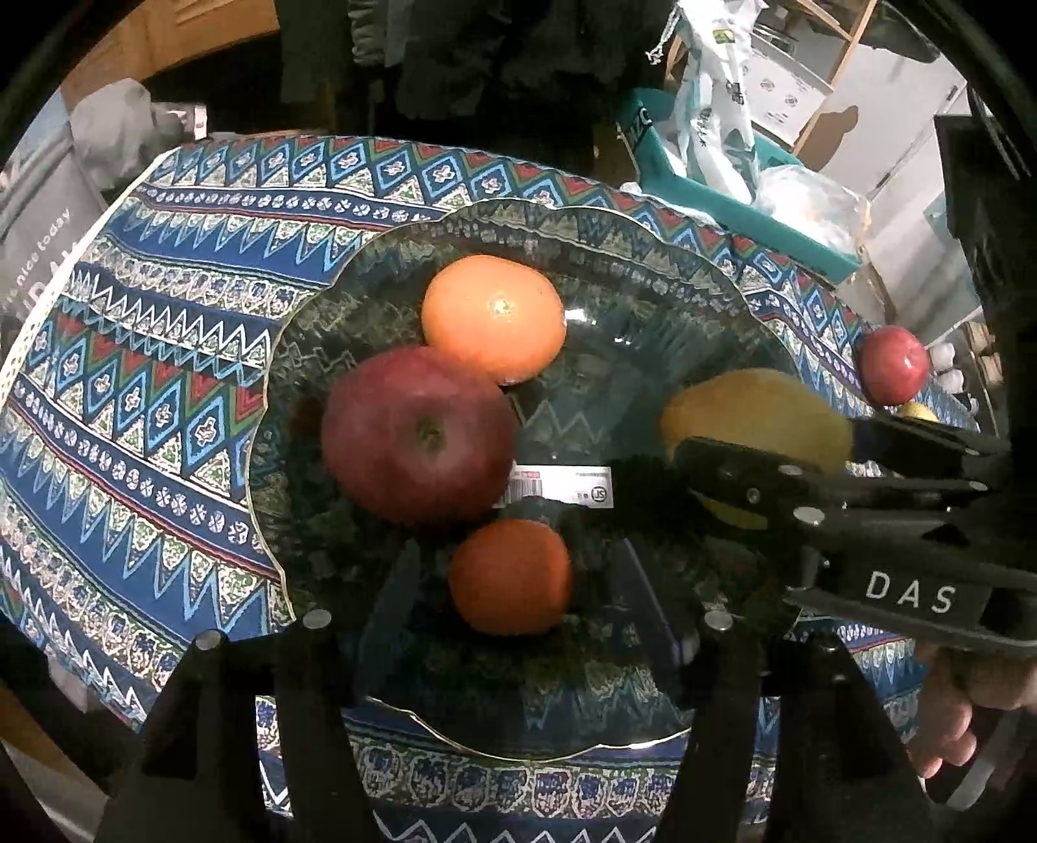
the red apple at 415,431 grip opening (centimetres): 6.7
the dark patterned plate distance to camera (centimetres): 20.2
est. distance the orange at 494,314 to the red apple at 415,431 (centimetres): 6.1
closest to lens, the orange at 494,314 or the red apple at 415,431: red apple
